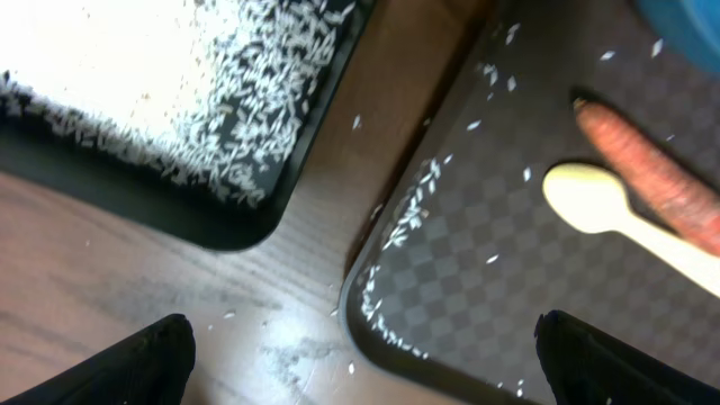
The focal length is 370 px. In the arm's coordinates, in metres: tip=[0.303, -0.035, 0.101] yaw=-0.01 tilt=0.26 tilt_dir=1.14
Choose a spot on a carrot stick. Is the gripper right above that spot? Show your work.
Carrot stick: at (678, 197)
Where the gripper would land: (340, 222)
Gap right in the image ≈ 0.174 m
Gap up in the image ≈ 0.019 m
Image right, in the arm's axes = (cos(yaw), sin(yaw)) = (cos(-0.01), sin(-0.01)) = (1.000, -0.010)
Image up, in the arm's axes = (-sin(yaw), cos(yaw)) = (0.010, 1.000)
Move = gap right × image right + gap up × image up = 0.174 × (1.000, -0.010) + 0.019 × (0.010, 1.000) = (0.174, 0.017) m
Target = tip + move = (0.303, -0.035) + (0.174, 0.017) = (0.477, -0.018) m
Length of the move = √(0.174² + 0.017²) = 0.175 m
Lined up (within 0.02 m)? 0.175 ≥ 0.02, so no
